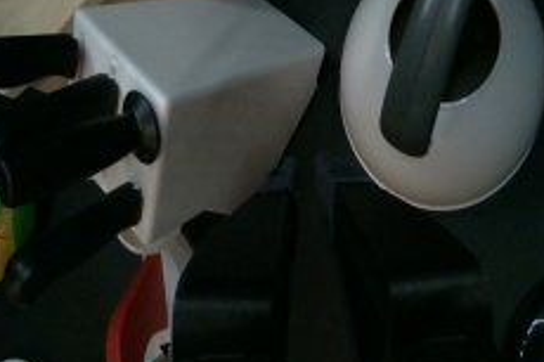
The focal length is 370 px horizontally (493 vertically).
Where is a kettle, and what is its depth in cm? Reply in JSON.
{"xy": [448, 65], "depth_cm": 14.5}
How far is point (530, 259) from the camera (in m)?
0.220
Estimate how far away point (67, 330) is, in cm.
30.9
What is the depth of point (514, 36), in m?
0.184
